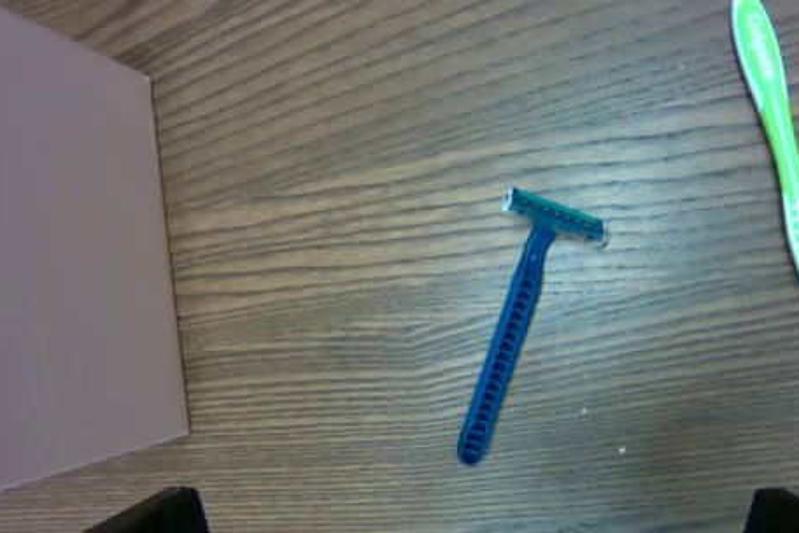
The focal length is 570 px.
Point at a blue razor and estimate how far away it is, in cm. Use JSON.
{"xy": [554, 218], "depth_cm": 22.6}
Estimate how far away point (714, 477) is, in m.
0.223
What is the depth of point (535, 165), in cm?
24.1
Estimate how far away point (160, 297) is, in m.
0.280
